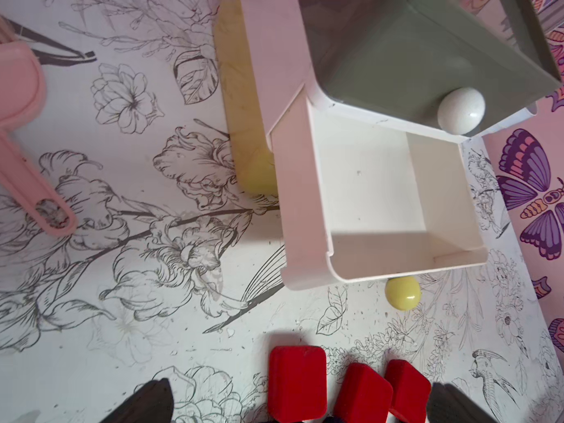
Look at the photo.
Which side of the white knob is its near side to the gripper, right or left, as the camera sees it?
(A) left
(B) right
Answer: (A)
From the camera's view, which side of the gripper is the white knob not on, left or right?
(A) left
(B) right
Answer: (A)
